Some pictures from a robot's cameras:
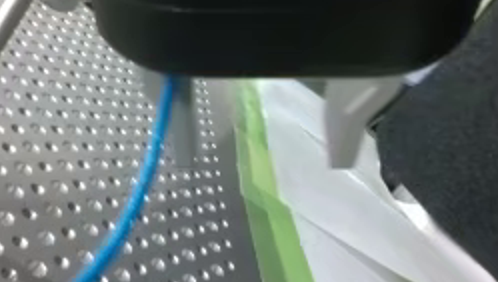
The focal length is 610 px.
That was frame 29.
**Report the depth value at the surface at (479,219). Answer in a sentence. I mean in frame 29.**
It's about 778 mm away.

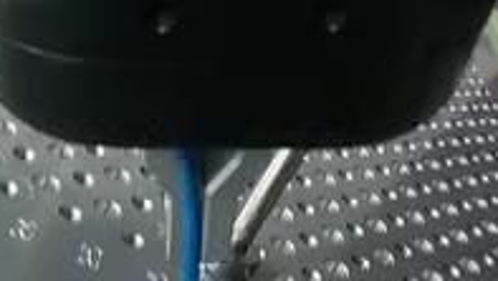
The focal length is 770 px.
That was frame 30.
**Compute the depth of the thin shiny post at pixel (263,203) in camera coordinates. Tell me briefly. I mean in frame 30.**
223 mm.

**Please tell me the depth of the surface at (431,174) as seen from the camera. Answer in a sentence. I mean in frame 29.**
It's about 831 mm away.

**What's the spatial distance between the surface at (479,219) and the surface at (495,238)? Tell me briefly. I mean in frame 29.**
roughly 30 mm

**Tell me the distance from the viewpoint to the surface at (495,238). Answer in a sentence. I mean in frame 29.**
The camera is 764 mm from the surface at (495,238).

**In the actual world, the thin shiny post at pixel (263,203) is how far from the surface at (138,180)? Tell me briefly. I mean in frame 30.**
About 48 mm.

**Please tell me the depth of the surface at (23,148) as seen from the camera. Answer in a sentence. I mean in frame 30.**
I'd say 233 mm.

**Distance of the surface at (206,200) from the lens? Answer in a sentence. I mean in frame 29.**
The surface at (206,200) sits about 399 mm away.

